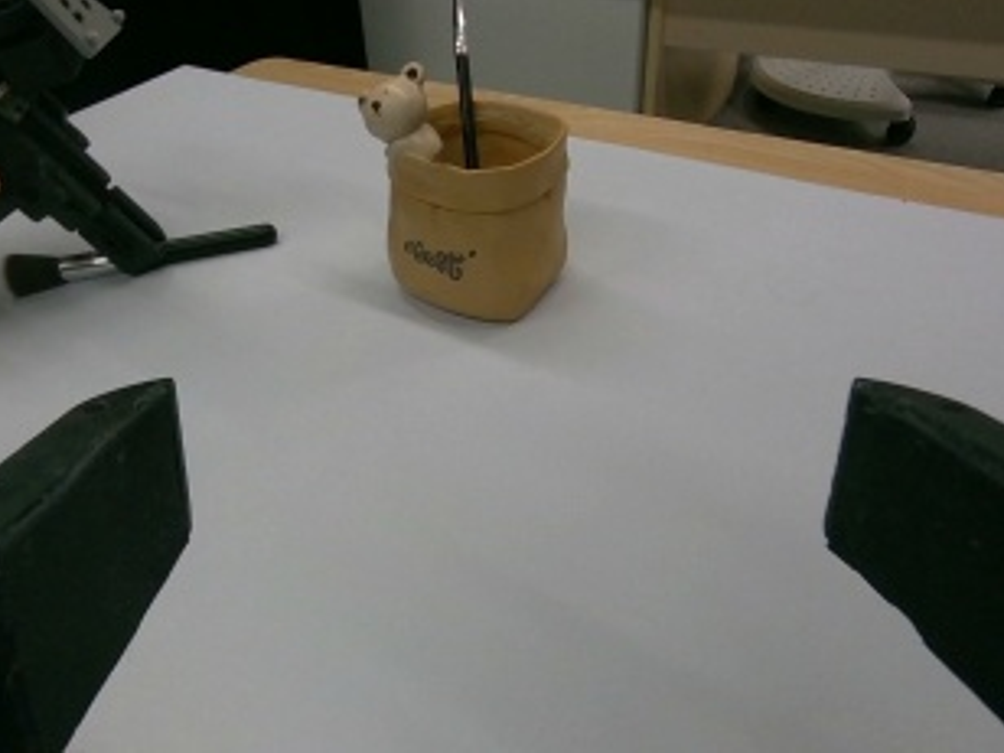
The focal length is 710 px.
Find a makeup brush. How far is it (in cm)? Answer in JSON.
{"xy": [37, 272], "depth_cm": 39.1}
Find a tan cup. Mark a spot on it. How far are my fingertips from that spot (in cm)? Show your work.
Where the fingertips would meet: pixel (498, 402), depth: about 11.2 cm
Tan cup: pixel (480, 236), depth: about 29.4 cm
Forward = object depth - fingertip depth = 29.4 - 11.2 = 18.2 cm
Right of the fingertips: about 0.7 cm
Down from the fingertips: about -5.8 cm
Distance = sqrt(forward^2 + right^2 + down^2) = sqrt(18.2^2 + 0.7^2 + (-5.8)^2) = 19.1 cm
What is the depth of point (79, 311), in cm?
36.7
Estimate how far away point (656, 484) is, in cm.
24.8
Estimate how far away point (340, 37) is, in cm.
167.3
